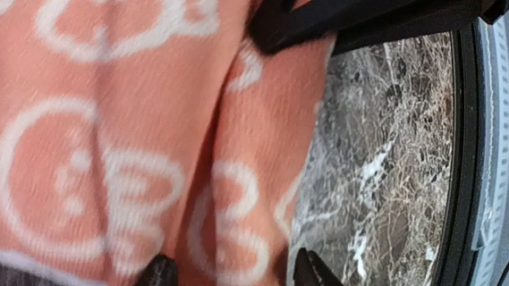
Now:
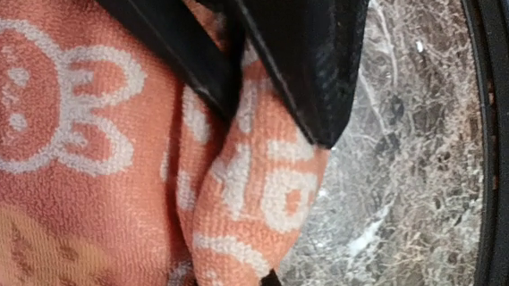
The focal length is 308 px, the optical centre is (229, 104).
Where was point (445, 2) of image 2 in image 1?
hidden
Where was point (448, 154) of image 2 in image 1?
[431, 118]
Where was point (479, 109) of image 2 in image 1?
[452, 94]
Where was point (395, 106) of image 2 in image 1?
[401, 66]
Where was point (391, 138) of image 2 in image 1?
[397, 88]
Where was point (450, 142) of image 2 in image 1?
[433, 110]
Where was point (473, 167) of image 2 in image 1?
[446, 138]
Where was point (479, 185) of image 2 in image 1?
[449, 155]
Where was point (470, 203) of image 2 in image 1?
[443, 167]
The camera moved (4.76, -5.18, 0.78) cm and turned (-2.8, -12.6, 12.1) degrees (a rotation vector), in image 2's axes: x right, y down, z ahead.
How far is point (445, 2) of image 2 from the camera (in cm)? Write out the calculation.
Same point in image 1: hidden, so can't triangulate
Depth by eye ≈ 12.7 cm
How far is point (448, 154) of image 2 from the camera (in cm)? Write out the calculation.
Same point in image 1: (431, 118)
Lens distortion: too large to triangulate
Depth by eye ≈ 12.1 cm
